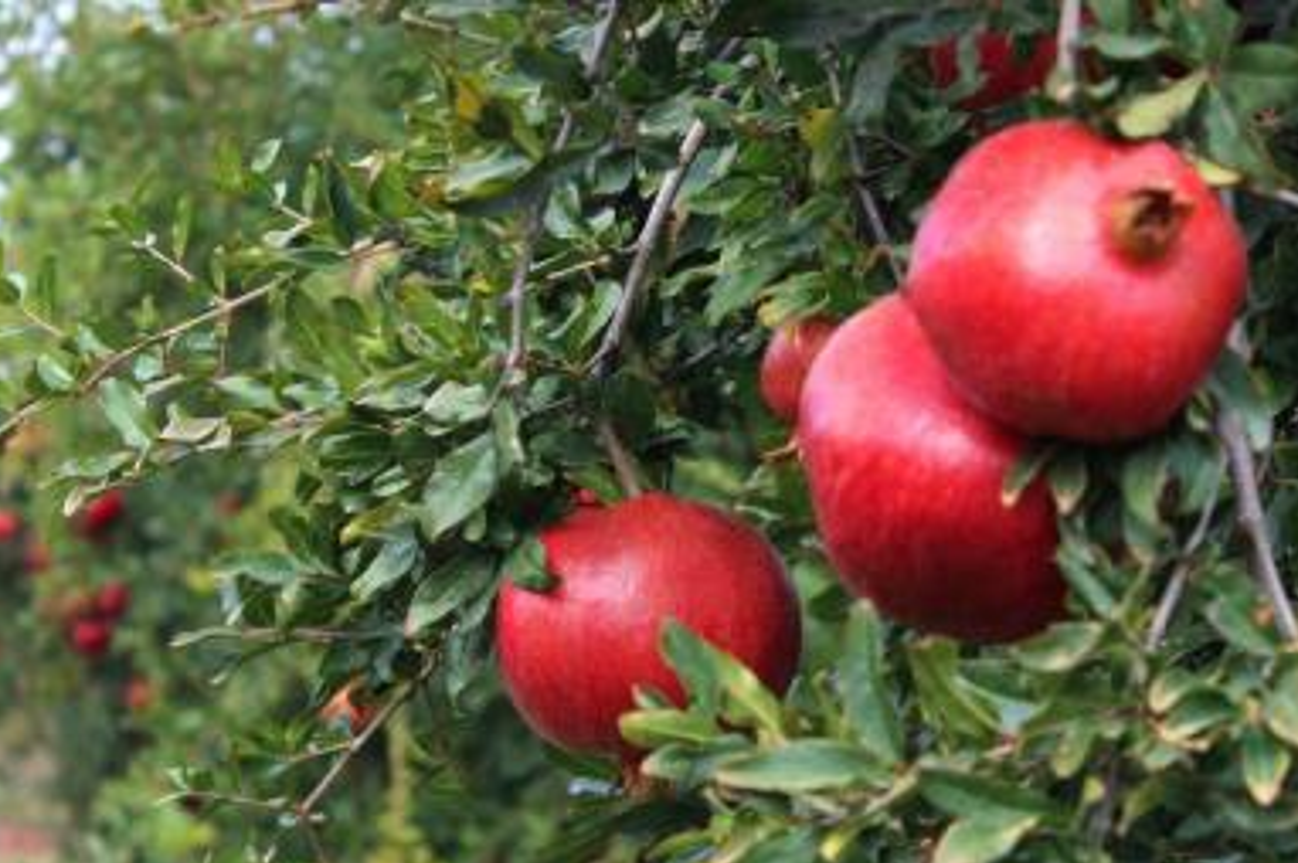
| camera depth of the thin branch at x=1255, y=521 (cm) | 99.9 |
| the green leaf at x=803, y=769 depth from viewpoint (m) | 1.010 |
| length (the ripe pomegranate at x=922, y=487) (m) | 0.092 |
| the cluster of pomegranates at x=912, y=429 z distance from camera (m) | 1.003 |
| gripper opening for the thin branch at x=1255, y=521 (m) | 0.007 |
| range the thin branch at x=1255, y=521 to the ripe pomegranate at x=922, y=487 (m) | 0.088 |
